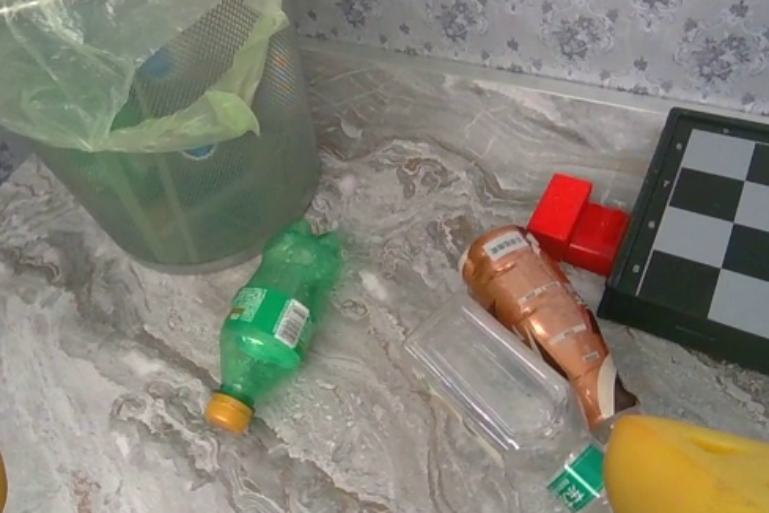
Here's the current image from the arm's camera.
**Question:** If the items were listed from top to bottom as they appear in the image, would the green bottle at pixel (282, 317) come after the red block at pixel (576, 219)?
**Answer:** Yes

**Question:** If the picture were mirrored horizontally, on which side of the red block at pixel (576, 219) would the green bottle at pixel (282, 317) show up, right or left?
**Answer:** Right

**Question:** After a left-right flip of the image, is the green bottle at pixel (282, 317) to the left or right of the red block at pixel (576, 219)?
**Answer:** Right

